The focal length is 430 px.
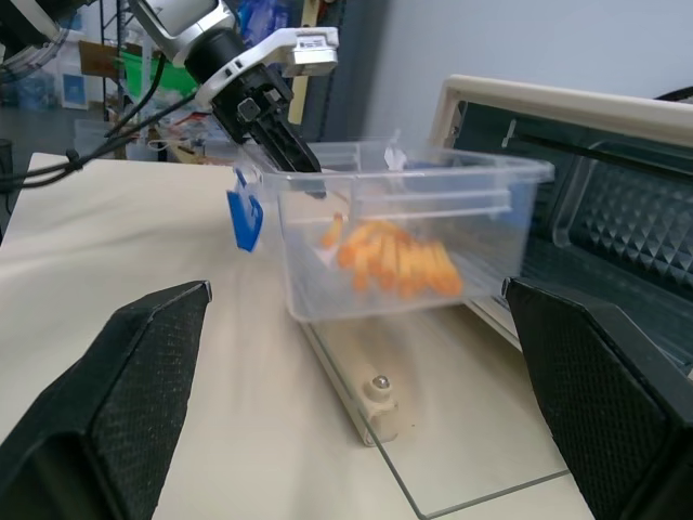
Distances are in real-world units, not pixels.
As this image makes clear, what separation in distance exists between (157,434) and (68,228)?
17.97 inches

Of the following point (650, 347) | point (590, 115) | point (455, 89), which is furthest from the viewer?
point (455, 89)

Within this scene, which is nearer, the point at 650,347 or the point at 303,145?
the point at 650,347

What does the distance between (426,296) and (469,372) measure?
0.091m

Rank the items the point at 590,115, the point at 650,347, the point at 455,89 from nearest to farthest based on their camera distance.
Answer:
the point at 650,347 < the point at 590,115 < the point at 455,89

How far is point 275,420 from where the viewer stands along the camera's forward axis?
245 millimetres

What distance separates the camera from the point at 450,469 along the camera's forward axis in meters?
0.224

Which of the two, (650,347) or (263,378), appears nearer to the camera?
(650,347)

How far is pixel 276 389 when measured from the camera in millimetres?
268

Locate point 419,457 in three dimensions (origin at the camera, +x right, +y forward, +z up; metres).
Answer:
(0.043, 0.230, -0.108)

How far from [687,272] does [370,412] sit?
28.7 cm

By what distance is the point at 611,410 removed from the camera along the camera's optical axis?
64 millimetres

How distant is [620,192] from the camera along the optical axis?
0.366m

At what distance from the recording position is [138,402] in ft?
0.214

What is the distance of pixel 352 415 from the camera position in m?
0.253

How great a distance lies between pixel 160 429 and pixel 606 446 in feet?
0.237

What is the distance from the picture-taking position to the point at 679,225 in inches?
13.24

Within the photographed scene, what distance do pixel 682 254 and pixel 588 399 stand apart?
14.24 inches

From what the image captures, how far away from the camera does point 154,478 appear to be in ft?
0.227

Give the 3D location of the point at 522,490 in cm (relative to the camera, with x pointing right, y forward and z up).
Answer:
(9.4, 21.6, -11.9)

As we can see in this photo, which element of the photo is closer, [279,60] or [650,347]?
[650,347]

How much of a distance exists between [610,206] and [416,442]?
11.42 inches

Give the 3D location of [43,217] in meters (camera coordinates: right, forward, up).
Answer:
(-0.320, 0.457, 0.045)
